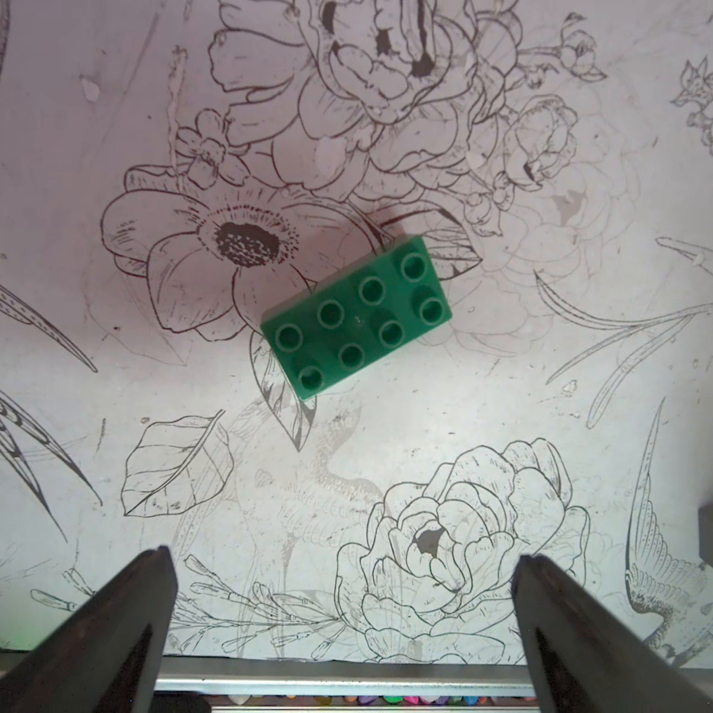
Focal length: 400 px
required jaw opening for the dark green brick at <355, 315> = 3.2 centimeters
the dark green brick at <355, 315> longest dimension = 6.3 centimeters
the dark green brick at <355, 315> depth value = 14.0 centimeters
